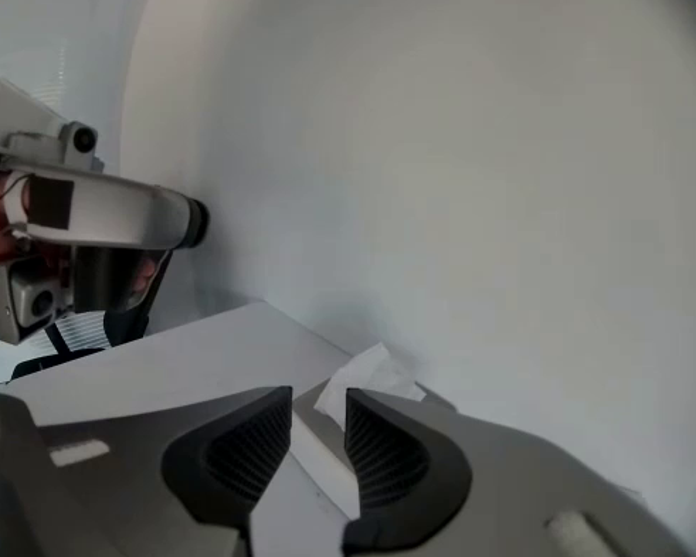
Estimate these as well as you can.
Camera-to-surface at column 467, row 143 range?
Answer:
I'd estimate 19.7 centimeters.
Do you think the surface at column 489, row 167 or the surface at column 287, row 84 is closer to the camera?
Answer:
That would be the surface at column 489, row 167.
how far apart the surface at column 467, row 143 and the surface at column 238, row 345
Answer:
They're about 40.6 centimeters apart.
